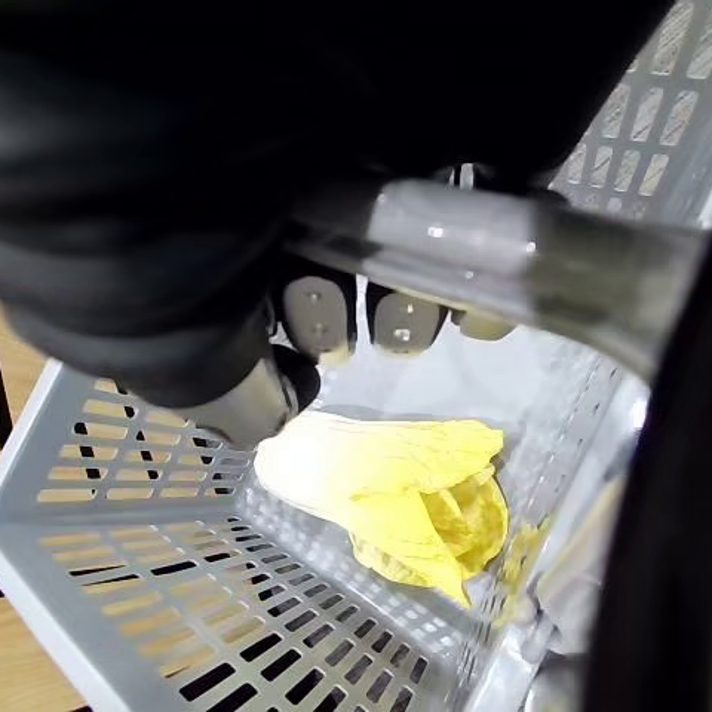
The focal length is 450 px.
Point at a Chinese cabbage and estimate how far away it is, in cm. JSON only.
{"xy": [381, 482], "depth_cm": 30.8}
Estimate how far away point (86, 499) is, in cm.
27.7
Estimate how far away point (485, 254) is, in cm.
6.7
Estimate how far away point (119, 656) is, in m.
0.197
